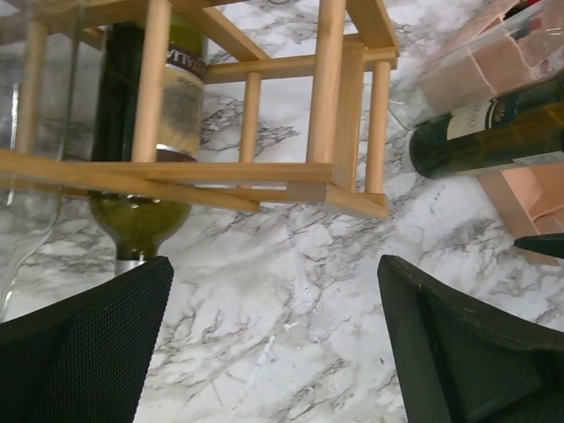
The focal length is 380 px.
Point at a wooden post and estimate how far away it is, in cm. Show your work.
Location: (381, 74)
Edges: (373, 193), (383, 60)
Apparent size = √((383 - 373)² + (193 - 60)²) = 133 px
True size ≈ 9.5 cm
Distance from the camera = focal length · true size / apparent size = 380 · 9.5 / 133 = 27.1 cm
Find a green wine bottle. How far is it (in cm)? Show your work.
Location: (557, 121)
Edges: (529, 85), (547, 162)
Apparent size = √((547 - 529)² + (162 - 85)²) = 79 px
True size ≈ 6.9 cm
Distance from the camera = focal length · true size / apparent size = 380 · 6.9 / 79 = 33.2 cm
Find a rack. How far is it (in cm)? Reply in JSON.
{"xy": [315, 181], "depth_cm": 16.9}
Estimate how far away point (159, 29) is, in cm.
21.4
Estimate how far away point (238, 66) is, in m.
0.308
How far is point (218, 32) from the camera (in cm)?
27.9
